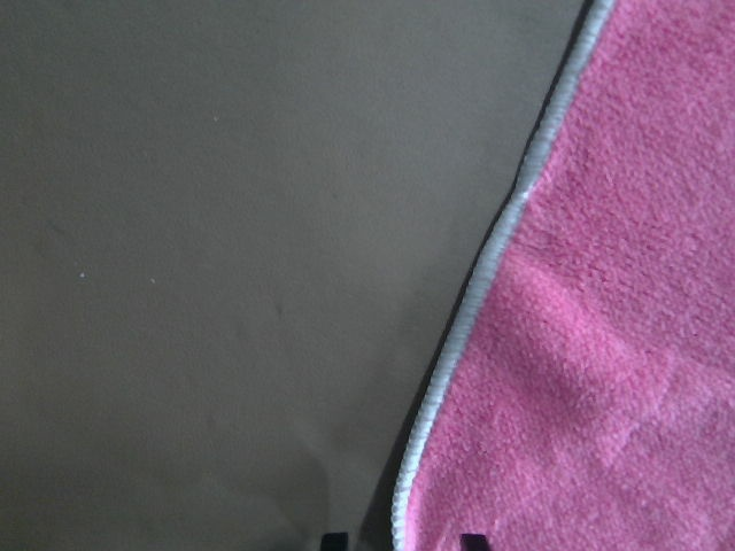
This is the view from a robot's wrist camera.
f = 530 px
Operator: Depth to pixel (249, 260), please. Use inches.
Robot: 6.5 in
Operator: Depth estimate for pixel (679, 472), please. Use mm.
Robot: 174 mm
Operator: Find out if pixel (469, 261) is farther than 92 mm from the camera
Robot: yes
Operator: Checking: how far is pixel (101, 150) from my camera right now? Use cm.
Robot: 16.0 cm
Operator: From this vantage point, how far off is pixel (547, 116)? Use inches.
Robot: 6.6 in
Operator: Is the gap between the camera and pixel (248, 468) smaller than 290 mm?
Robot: yes
